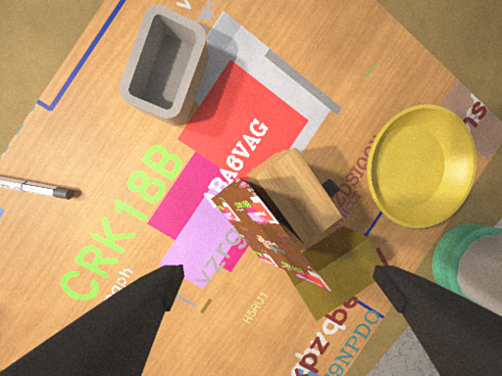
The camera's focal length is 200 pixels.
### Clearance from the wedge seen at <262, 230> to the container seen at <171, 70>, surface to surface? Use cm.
6.8

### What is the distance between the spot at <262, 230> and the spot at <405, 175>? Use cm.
17.4

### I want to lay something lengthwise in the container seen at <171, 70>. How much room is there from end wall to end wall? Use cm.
6.2

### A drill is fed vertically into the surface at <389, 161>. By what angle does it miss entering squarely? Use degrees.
0

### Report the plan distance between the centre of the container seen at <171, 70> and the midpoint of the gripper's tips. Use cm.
13.6

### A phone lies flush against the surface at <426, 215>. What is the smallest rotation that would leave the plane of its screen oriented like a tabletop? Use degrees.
54

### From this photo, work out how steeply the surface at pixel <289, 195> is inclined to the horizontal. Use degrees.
0

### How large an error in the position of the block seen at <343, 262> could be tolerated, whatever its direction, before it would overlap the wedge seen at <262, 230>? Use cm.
2.0

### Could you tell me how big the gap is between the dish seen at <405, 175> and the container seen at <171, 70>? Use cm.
16.4

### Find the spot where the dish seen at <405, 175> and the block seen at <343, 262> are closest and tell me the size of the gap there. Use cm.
3.1

